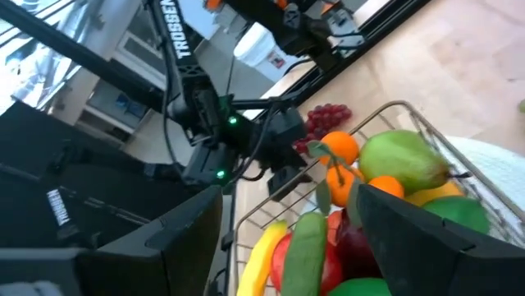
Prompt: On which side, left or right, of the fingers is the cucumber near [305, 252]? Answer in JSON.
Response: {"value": "right"}

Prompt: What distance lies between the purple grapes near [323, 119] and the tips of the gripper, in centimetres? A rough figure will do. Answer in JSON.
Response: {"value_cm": 43}

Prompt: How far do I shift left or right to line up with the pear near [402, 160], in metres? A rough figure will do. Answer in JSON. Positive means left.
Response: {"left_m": -0.12}

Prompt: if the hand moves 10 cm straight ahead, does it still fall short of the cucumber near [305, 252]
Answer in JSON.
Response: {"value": false}

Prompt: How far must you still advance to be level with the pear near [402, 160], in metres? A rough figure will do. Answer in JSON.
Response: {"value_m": 0.13}

